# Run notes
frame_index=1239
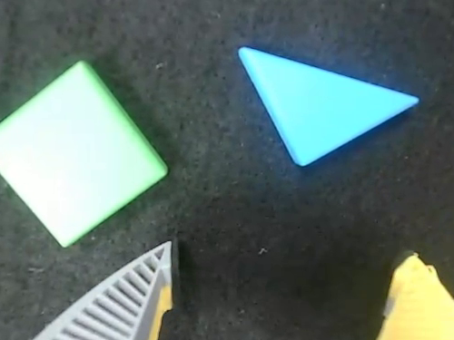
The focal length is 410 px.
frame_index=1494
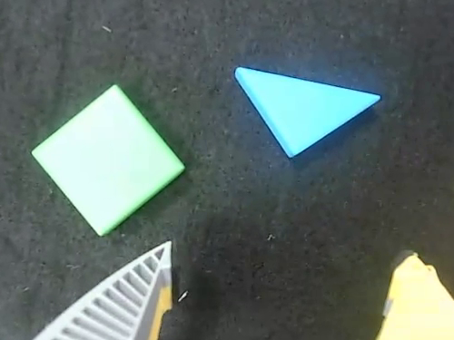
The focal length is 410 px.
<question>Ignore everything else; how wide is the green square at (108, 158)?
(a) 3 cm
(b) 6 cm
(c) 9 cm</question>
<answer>a</answer>
